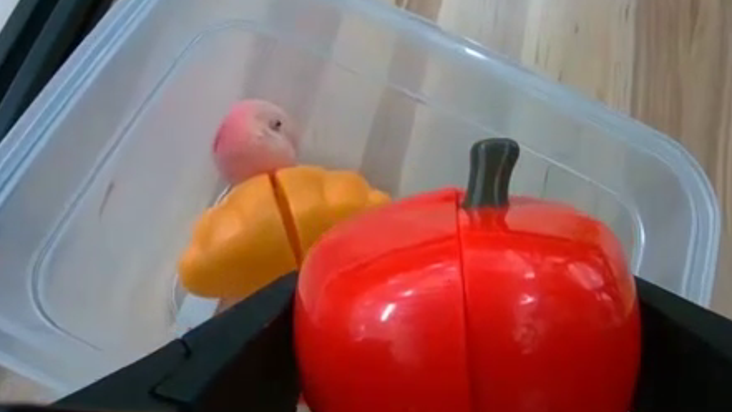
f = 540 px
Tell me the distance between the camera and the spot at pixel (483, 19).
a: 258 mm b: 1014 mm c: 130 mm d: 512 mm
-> a
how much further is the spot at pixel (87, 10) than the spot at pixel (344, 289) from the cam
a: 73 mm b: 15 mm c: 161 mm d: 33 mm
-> c
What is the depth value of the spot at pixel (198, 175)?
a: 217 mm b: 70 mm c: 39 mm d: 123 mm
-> a
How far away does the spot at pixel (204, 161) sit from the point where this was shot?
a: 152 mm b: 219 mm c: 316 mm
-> b
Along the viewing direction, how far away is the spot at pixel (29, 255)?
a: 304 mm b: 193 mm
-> b
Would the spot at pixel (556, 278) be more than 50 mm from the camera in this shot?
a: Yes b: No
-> a
